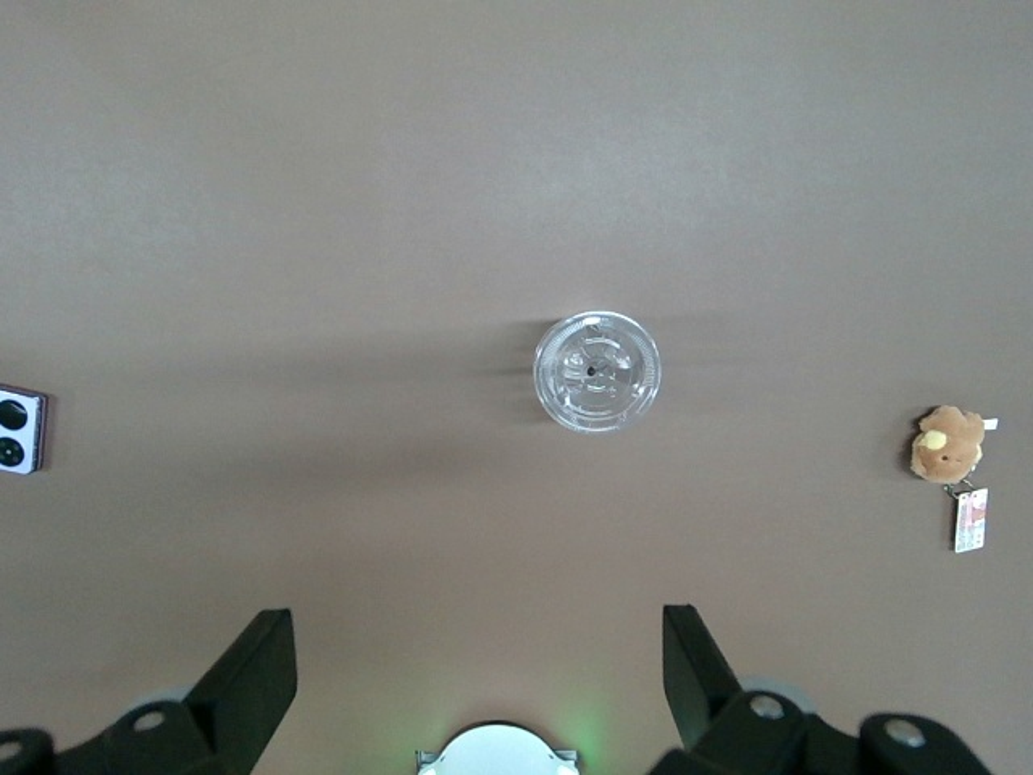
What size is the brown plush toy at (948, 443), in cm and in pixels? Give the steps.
Actual span: about 7.5 cm
Edge pixels: (936, 481), (959, 411)
Apparent span = sqrt((959 - 936)^2 + (481 - 411)^2) = 74 px
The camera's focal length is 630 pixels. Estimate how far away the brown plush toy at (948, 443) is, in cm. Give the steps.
Depth = focal length * actual span / apparent span = 630 * 7.5 / 74 = 63.9 cm
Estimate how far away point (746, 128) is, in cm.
57.5
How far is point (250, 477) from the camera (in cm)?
65.5
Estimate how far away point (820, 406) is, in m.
0.634
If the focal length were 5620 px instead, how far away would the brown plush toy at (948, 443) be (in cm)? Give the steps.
Depth = focal length * actual span / apparent span = 5620 * 7.5 / 74 = 569.6 cm
